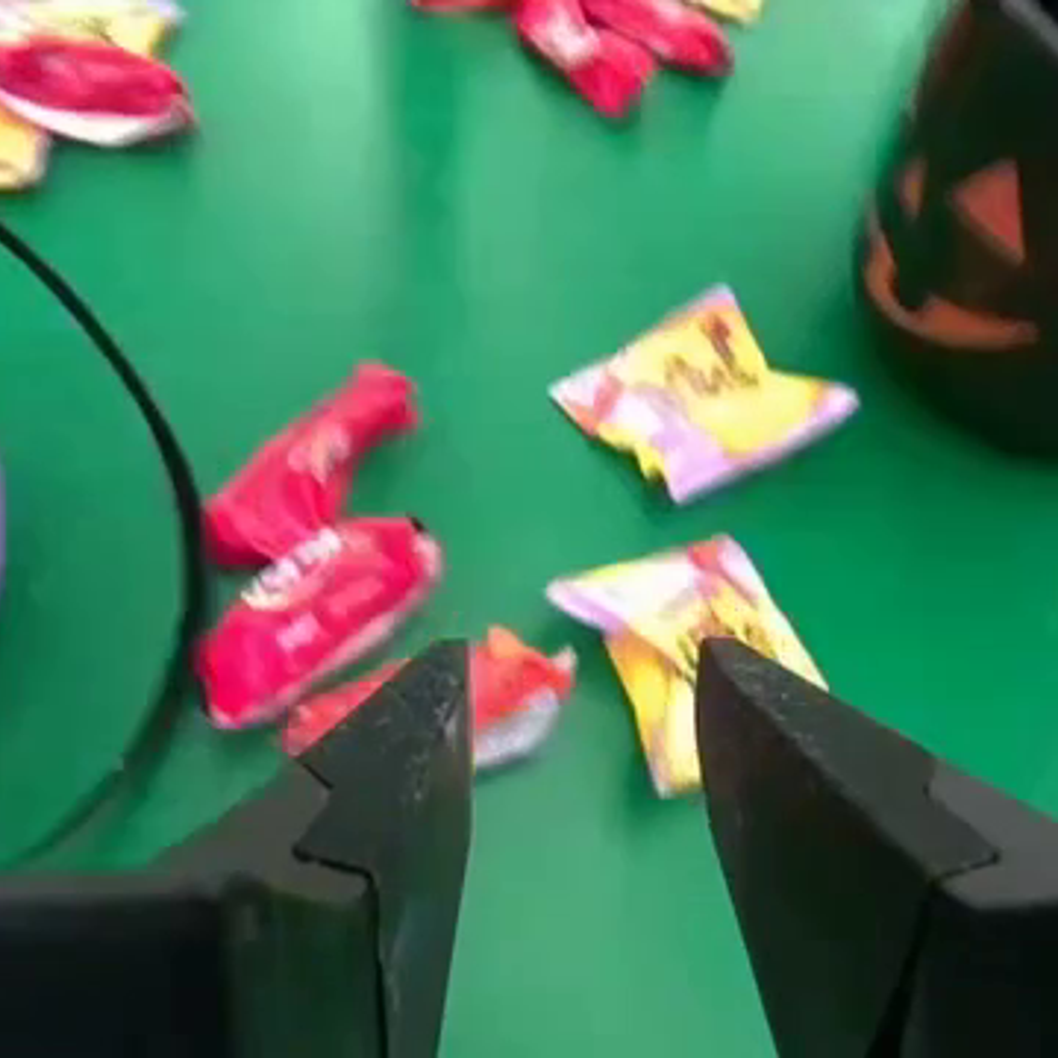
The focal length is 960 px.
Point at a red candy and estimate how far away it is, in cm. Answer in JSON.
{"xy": [280, 498], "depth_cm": 28.2}
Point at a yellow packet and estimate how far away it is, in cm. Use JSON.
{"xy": [686, 401], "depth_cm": 32.0}
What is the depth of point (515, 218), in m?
0.390
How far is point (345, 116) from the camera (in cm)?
41.6
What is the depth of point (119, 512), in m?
0.291
